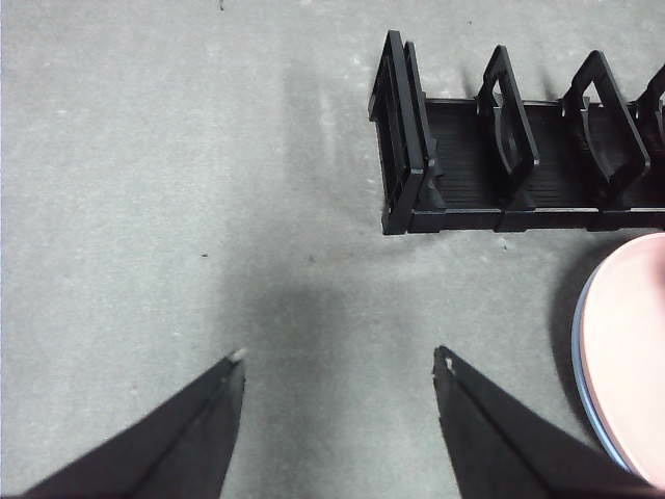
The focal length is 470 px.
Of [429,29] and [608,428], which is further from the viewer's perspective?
[429,29]

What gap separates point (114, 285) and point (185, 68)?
19.6 cm

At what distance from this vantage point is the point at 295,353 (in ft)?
1.00

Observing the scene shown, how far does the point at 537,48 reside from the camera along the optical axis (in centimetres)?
45.6

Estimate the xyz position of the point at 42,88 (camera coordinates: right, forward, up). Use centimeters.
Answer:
(-23.4, 37.1, 12.6)

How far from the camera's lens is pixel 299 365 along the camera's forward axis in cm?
30.1

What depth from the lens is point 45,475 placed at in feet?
0.85

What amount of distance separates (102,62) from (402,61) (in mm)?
248

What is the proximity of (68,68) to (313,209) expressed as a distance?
233 millimetres

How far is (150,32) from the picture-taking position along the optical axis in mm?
409

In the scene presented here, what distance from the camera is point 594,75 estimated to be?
35.1 centimetres

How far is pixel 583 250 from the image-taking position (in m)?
0.36

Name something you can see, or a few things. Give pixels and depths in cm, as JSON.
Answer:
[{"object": "rack", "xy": [499, 157], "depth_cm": 36.2}]

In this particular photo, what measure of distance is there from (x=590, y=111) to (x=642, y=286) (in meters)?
0.15

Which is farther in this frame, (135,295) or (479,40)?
(479,40)

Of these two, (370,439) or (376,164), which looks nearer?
(370,439)

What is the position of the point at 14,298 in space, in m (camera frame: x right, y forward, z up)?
(-0.206, 0.299, -0.031)

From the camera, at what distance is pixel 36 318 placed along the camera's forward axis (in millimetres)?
295
